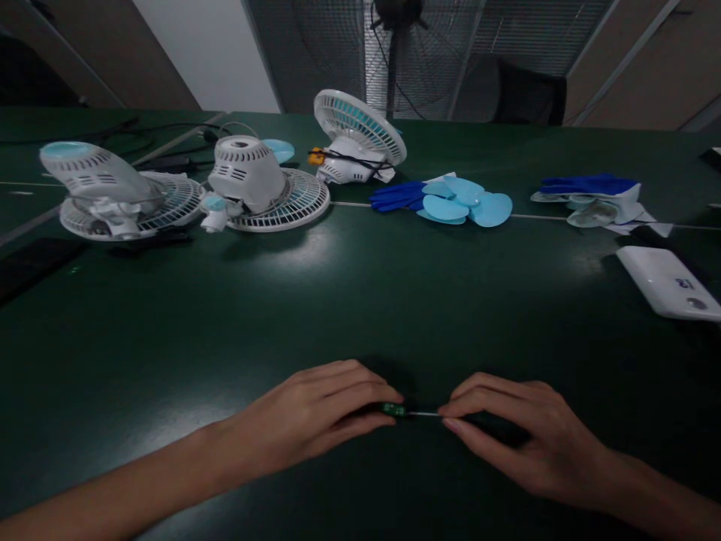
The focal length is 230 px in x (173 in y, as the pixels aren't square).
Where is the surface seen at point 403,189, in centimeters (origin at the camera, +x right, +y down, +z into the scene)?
(9.2, -23.2, 48.2)

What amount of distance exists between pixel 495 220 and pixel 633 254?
21.8 centimetres

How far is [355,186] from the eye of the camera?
522 millimetres

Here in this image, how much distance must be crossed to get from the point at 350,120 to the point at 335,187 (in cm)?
16.8

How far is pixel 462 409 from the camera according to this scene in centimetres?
20.3

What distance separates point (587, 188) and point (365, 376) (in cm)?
59.0

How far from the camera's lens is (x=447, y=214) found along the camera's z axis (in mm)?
405

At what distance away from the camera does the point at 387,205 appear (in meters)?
0.450

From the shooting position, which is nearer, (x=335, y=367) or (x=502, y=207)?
(x=335, y=367)

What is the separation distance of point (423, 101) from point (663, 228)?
143.0 centimetres

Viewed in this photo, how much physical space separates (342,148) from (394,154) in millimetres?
107

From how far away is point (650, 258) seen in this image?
0.328 metres

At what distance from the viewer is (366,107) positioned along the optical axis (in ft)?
1.200

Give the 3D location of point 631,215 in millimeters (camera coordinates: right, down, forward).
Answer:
(524, -142, 404)

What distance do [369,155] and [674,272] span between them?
0.564 m

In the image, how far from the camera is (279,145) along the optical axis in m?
0.602

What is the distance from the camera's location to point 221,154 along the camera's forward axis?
13.57 inches

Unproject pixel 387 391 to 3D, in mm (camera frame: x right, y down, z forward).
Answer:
(24, 140, 210)

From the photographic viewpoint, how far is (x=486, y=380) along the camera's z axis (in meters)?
0.214
